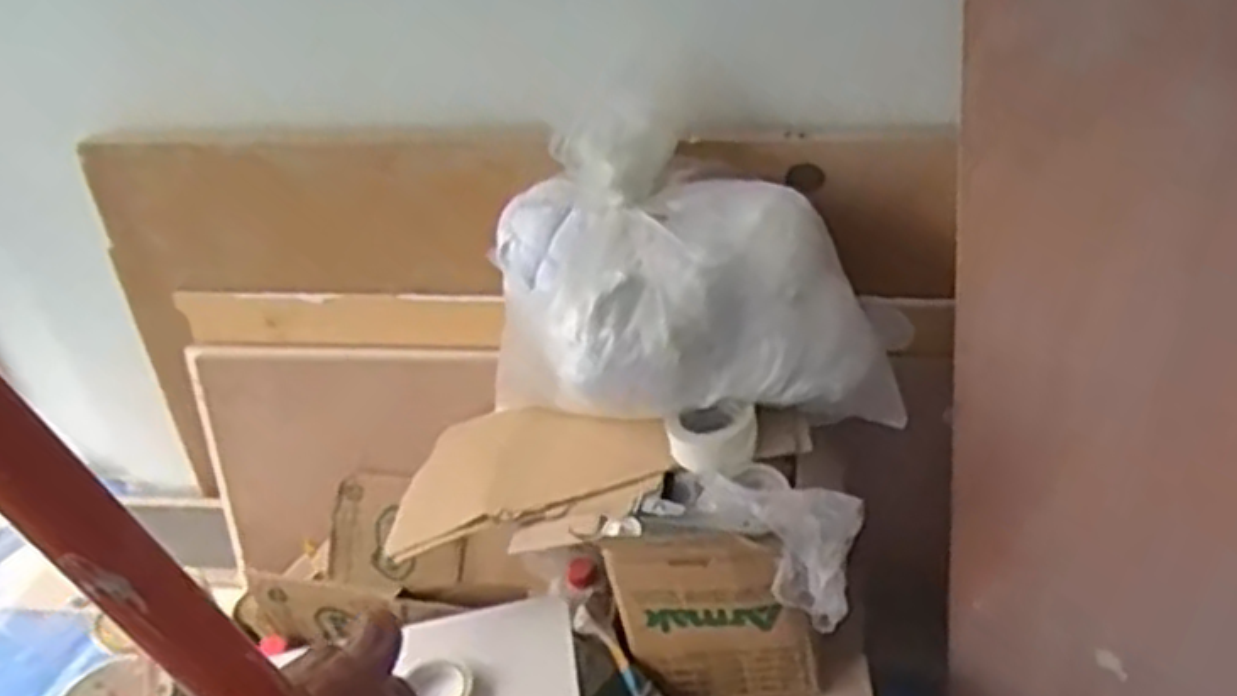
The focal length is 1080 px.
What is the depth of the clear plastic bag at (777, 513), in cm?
128.4
